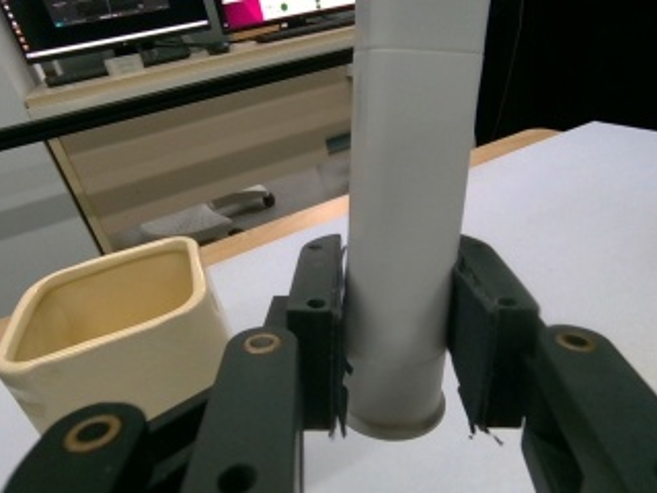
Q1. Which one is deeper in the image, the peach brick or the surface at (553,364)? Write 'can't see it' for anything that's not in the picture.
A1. can't see it

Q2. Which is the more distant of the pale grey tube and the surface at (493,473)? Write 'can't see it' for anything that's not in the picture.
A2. the surface at (493,473)

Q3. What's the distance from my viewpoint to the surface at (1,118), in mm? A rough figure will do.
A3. 1119mm

